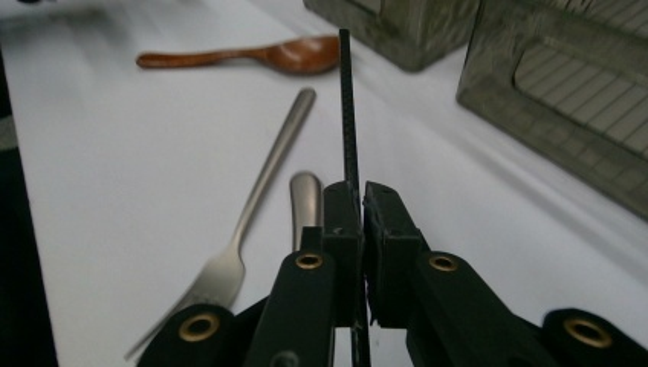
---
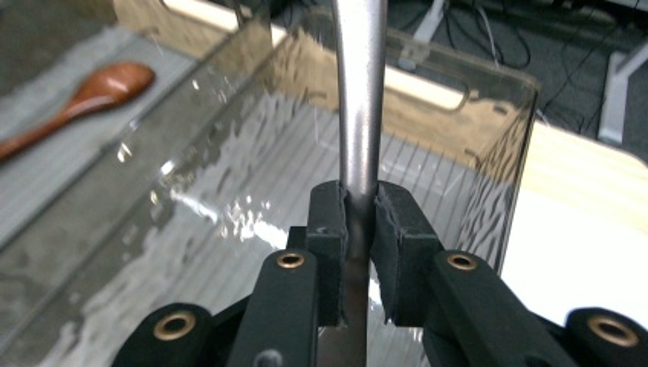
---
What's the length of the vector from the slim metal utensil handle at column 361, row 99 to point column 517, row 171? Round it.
5 inches
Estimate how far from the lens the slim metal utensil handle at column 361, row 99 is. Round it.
3 inches
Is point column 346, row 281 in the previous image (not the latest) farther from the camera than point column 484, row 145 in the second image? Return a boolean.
false
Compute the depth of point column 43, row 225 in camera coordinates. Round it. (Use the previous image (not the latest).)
8 inches
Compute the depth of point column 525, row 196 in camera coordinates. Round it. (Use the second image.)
9 inches
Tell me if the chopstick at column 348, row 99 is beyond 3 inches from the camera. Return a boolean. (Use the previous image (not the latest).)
true
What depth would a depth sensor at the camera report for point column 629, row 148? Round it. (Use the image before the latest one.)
6 inches
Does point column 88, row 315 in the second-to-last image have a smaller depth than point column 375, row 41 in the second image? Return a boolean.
false
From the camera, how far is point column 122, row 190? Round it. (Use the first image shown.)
8 inches
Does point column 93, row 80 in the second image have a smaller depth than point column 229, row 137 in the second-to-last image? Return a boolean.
false
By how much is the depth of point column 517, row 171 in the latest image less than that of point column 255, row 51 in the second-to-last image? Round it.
4 inches
